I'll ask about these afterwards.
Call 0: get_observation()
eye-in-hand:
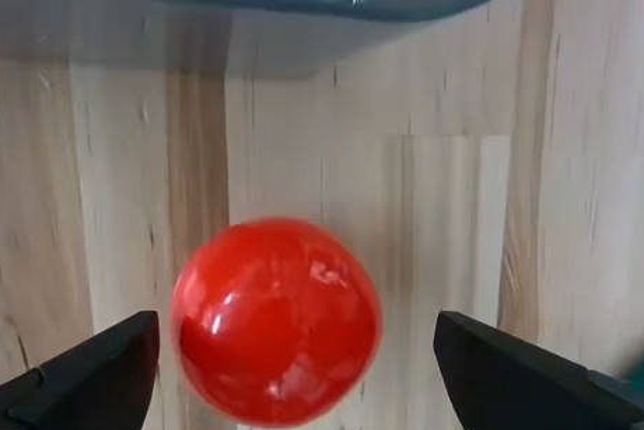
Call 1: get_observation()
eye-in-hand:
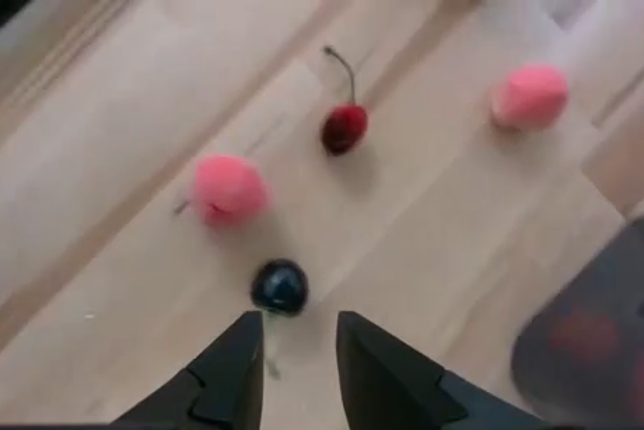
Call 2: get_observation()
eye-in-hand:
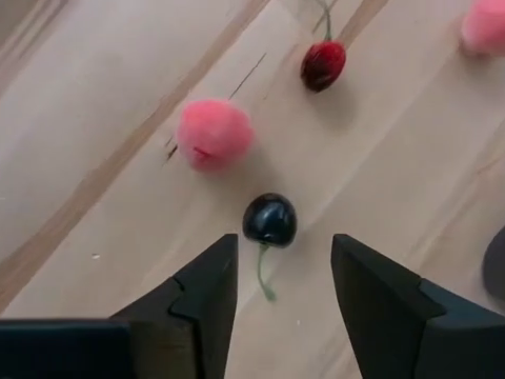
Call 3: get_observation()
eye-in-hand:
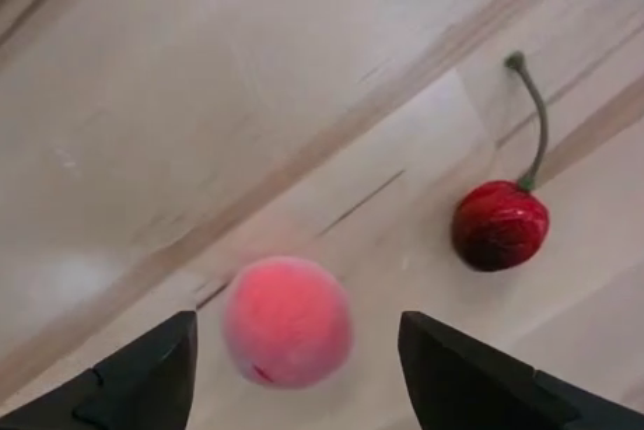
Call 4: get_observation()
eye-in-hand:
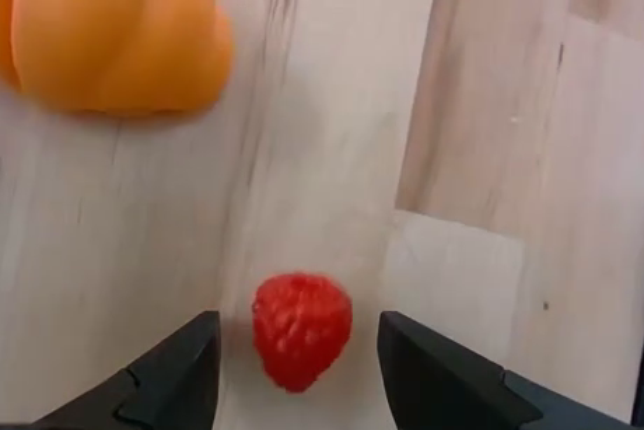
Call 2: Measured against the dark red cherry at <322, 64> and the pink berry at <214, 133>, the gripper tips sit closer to the pink berry.
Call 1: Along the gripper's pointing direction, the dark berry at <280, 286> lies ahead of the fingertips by 3 inches.
